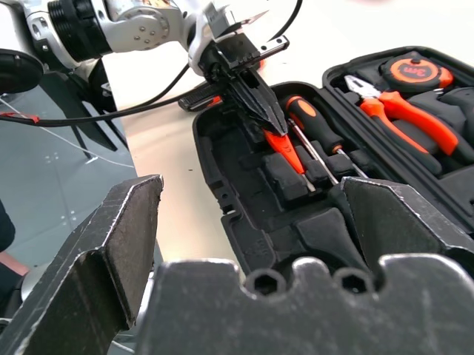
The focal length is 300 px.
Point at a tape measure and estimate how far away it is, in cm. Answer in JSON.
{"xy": [410, 73], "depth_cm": 30.2}
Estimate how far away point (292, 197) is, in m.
0.231
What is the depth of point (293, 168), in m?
0.247
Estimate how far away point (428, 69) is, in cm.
30.4
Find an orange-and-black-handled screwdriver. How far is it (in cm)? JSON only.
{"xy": [305, 115], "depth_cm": 28.6}
